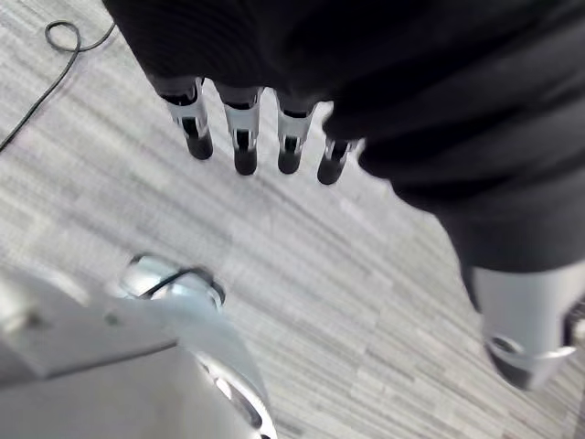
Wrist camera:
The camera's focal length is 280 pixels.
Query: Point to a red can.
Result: Red can not visible.
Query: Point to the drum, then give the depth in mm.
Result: Not found.
